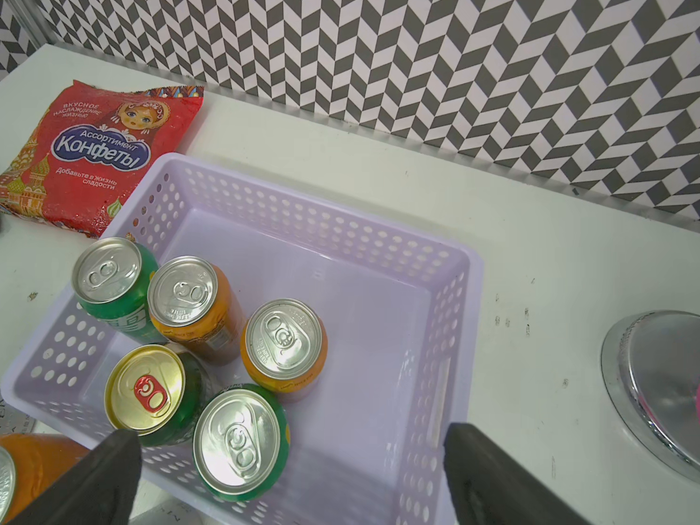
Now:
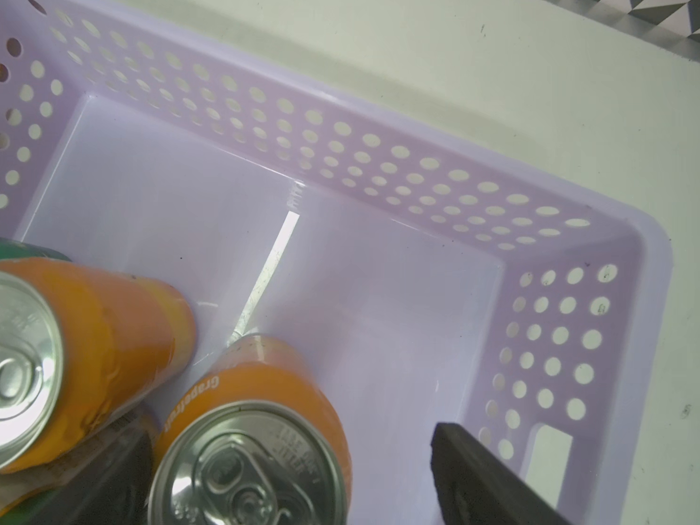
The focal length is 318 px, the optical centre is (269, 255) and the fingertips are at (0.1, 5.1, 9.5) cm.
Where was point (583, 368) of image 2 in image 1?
[455, 322]
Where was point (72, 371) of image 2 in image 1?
[217, 295]
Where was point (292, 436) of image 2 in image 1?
[301, 316]
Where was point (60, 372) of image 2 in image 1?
[214, 292]
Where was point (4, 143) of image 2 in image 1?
[157, 229]
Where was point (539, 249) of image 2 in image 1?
[438, 277]
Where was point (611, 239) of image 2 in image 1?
[459, 260]
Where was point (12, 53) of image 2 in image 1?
[171, 189]
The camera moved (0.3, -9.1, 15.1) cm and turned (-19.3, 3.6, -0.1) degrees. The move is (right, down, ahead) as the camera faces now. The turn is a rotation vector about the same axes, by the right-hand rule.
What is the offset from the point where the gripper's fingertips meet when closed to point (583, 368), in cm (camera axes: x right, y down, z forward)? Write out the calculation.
Same point in image 1: (455, 322)
Lens distortion: small
Without the rotation = (455, 322) rotated by (19.3, -3.6, 0.1) degrees = (427, 214)
Shift in x = 427 − 583 = -156 px
Pixels from centre = 427 − 269 = 158 px
Depth = (focal length × move right − pixels from centre × move ahead) / shift = (318 × 0.3 − 158 × 15.1) / (-156) = (95.4 − 2385.8) / (-156) = -2290.4 / (-156) = 14.7 cm
Right of the camera ≈ 14.5 cm
Down from the camera ≈ 4.9 cm
From the fingertips = (right, down, depth) − fingertips = (14.5, 4.9, 14.7) − (0.1, 5.1, 9.5) = (14.4, -0.2, 5.2) cm
Is that point where the fingertips would close? no
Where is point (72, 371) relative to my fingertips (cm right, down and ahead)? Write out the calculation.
Same point in image 1: (217, 295)
Lens distortion: small
Without the rotation = (217, 295) rotated by (19.3, -3.6, 0.1) degrees = (195, 186)
Shift in y = 186 − 371 = -185 px
Pixels from centre = 186 − 255 = -69 px
Depth = (focal length × move down − pixels from centre × move ahead) / shift = (318 × (-9.1) − (-69) × 15.1) / (-185) = (-2893.8 − (-1041.9)) / (-185) = -1851.9 / (-185) = 10.0 cm
Right of the camera ≈ -6.3 cm
Down from the camera ≈ 3.4 cm
From the fingertips = (right, down, depth) − fingertips = (-6.3, 3.4, 10.0) − (0.1, 5.1, 9.5) = (-6.4, -1.7, 0.5) cm
Is that point where the fingertips would close? no
